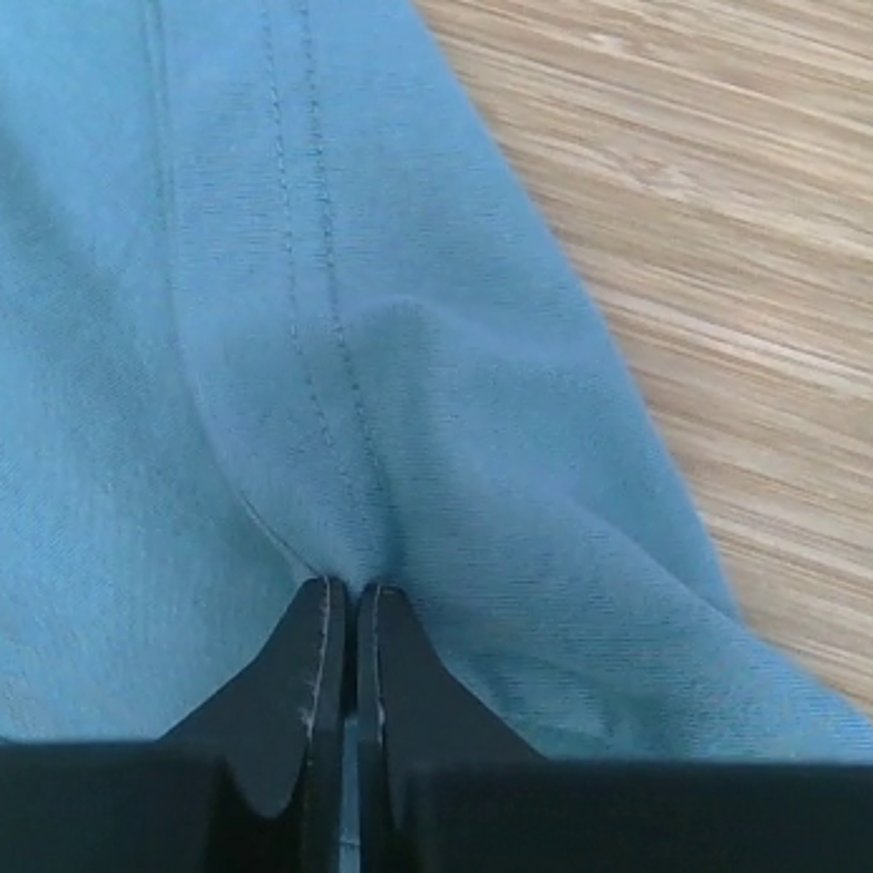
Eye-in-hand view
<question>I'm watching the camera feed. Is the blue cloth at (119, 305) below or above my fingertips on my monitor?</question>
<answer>above</answer>
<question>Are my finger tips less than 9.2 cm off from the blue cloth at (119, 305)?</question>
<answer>yes</answer>
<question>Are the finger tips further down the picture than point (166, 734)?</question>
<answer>no</answer>
